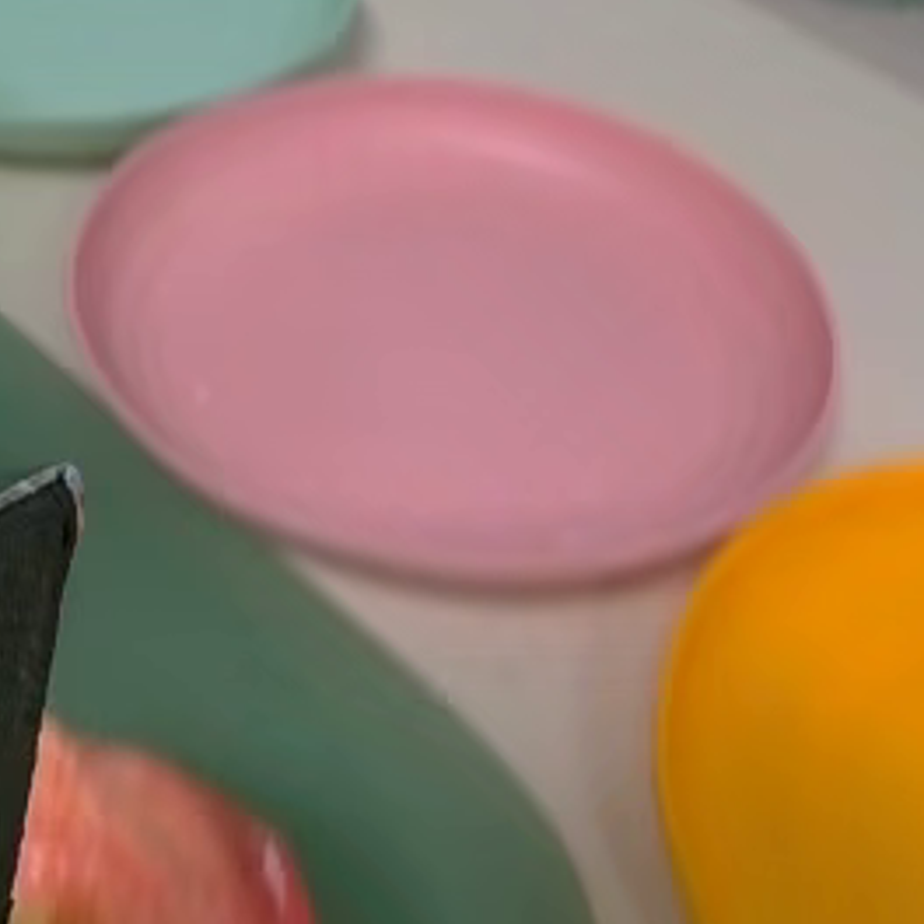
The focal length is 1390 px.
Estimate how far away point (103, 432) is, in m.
0.325
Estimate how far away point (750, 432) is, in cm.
34.2
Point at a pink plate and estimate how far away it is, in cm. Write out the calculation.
Position in the image: (453, 327)
Edge pixels: (79, 255), (828, 404)
Size in the image = √((828 − 79)² + (404 − 255)²) = 764 px
True size ≈ 19.5 cm
Distance = focal length × true size ÷ size in the image = 1390 × 19.5 ÷ 764 = 35.5 cm
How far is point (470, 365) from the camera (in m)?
0.357
